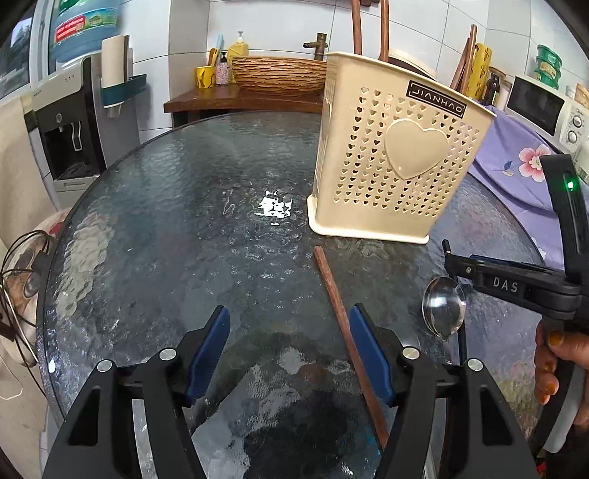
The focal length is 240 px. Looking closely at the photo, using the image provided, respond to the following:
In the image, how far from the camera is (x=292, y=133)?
416 mm

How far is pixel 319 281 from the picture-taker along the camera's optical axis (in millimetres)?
182

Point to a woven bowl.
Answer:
(280, 73)

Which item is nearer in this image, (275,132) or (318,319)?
(318,319)

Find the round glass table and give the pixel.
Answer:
(169,227)

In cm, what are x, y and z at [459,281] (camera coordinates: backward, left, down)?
(-19.8, -17.2, 4.2)

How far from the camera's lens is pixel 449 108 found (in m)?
0.124

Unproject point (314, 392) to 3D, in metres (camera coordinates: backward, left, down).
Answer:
(-0.121, -0.012, 0.093)

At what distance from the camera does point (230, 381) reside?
120mm

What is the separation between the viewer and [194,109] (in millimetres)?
656

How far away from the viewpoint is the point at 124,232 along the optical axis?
19.4 centimetres

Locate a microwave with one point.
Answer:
(540, 107)

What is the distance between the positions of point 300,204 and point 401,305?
14.6 centimetres

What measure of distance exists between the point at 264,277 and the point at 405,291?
4.74 inches

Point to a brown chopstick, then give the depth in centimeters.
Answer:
(336, 299), 16.5 centimeters

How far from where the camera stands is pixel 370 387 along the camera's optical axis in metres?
0.123

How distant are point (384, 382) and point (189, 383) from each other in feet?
0.206

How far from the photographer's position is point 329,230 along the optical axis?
0.216m

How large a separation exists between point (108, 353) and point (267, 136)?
15.59 inches

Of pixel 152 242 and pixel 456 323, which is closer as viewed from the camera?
pixel 456 323

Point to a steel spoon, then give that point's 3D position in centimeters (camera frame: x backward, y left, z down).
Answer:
(442, 310), at (-15.0, -11.5, 5.4)

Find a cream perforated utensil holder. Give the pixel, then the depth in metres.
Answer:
(390, 168), 0.167 metres

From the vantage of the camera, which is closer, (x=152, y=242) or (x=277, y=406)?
(x=277, y=406)
